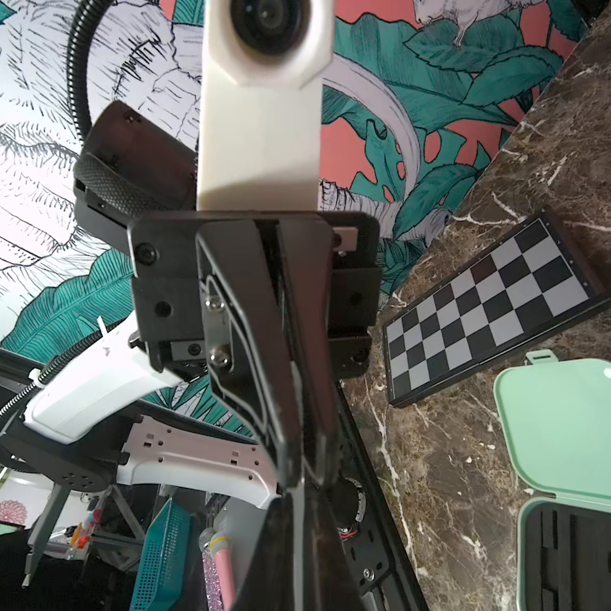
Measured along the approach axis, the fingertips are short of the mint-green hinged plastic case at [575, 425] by 158 millimetres.
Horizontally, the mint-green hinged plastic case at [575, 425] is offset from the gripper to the right.
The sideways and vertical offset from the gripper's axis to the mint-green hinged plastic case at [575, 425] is 235 millimetres right and 119 millimetres down.
